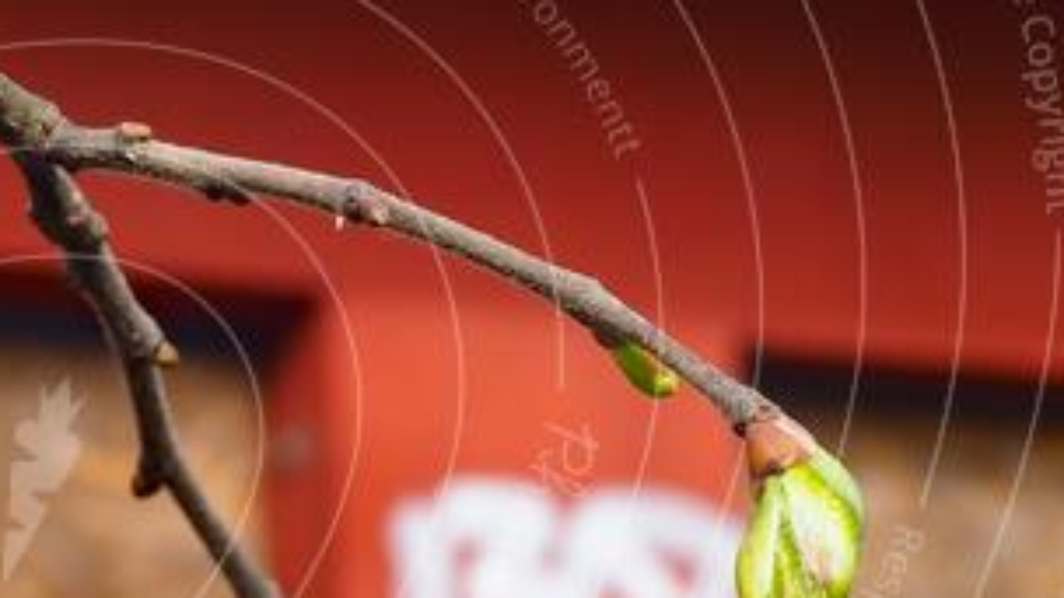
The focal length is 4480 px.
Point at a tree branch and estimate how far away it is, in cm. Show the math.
Location: (404, 225)
Edges: (61, 127), (775, 407)
Apparent size = √((775 - 61)² + (407 - 127)²) = 767 px
Physical size ≈ 5.3 cm
Distance from the camera = focal length × physical size / apparent size = 4480 × 5.3 / 767 = 31.0 cm
